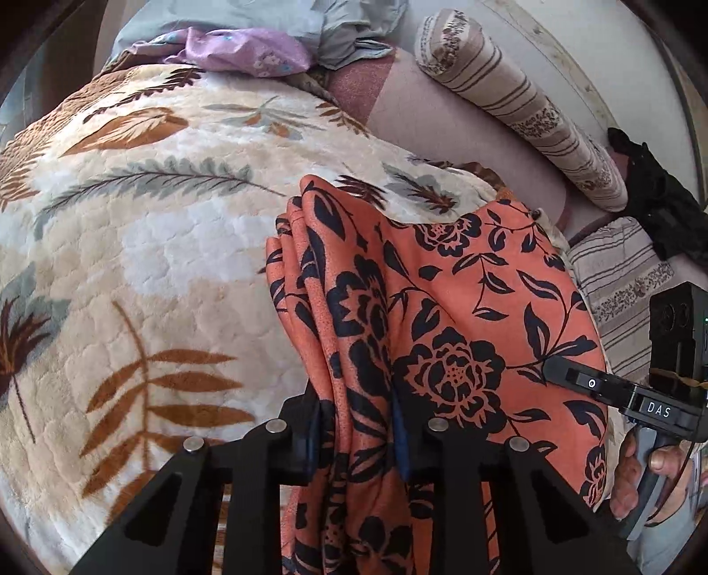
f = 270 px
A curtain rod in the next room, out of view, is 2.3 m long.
how much further is point <199, 242> than point <149, 335> from the cam
(in inches) Round it. 2 inches.
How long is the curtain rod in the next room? 2.3 m
I'd like the distance from the camera to the leaf-patterned blanket @ <147, 230>. (in inches) Round it. 6 inches.
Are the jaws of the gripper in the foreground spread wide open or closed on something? The gripper is closed on some fabric.
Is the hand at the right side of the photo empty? No, it's holding a device.
The orange floral garment @ <446, 327> or the striped bolster @ <522, 105>: which one is nearer the camera? The orange floral garment.
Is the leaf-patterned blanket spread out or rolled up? The leaf-patterned blanket is spread out.
How far off is point <196, 258> from whoever took this picture in inches? Round it. 7 inches.
